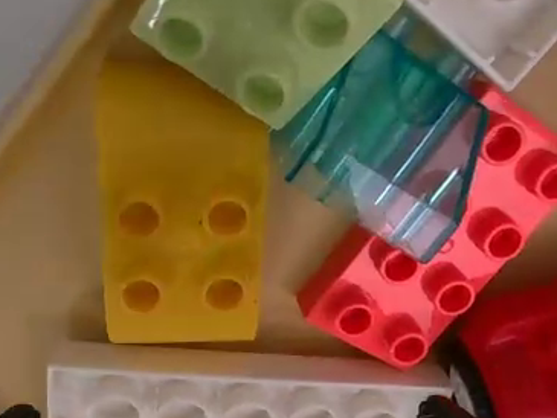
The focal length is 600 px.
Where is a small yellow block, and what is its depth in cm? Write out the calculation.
Location: (182, 154)
Opposite edges: (101, 202), (264, 202)
Apparent size = 264 - 101 = 163 px
Real size ≈ 3.2 cm
Depth = focal length × real size / apparent size = 600 × 3.2 / 163 = 11.8 cm
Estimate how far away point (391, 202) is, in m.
0.115
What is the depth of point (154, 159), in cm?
11.5
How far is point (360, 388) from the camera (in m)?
0.149
